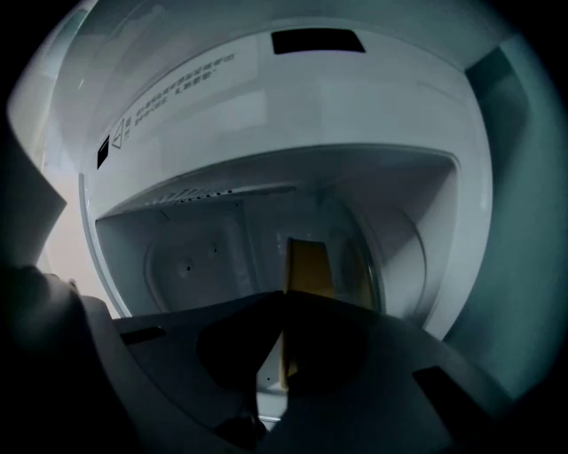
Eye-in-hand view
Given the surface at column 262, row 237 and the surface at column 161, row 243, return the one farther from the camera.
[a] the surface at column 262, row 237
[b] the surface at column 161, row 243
a
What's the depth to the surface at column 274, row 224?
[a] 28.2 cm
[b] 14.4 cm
a
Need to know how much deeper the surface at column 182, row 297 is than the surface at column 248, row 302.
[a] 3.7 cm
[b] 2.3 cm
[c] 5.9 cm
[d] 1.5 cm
c
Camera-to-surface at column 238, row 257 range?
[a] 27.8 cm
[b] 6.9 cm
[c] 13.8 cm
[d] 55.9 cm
a
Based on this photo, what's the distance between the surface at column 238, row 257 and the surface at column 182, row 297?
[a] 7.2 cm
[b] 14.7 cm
b
